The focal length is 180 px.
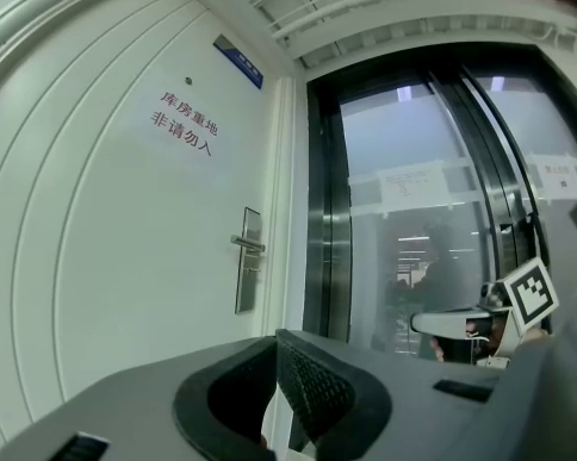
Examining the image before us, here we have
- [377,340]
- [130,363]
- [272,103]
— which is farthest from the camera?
[272,103]

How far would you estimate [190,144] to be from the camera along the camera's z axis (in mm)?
419

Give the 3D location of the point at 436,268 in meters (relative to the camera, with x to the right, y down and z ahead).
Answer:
(0.653, 0.152, 0.662)

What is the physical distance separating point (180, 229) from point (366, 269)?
792mm

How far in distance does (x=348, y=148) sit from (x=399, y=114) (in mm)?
391

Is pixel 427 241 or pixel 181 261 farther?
pixel 427 241

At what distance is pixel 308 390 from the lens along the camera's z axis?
0.07 metres

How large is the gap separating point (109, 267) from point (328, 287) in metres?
0.85

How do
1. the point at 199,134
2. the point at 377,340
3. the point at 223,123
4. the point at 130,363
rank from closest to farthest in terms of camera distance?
the point at 130,363 → the point at 199,134 → the point at 223,123 → the point at 377,340

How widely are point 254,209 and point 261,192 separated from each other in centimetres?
8.2

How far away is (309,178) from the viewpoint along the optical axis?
0.97 meters

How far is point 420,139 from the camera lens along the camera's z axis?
828 millimetres

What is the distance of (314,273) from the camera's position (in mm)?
825

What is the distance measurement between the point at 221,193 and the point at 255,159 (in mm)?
235

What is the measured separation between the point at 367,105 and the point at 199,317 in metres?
1.47

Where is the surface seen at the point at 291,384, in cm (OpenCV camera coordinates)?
(0.3, 8.4, 7.9)

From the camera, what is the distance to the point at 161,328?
0.30 m

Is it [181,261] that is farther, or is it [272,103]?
[272,103]

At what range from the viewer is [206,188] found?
456 millimetres

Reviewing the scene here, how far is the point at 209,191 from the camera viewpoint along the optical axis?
463mm

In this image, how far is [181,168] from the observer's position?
1.296ft

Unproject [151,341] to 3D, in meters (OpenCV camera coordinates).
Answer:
(-0.283, 0.228, 0.272)

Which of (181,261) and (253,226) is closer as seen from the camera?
(181,261)
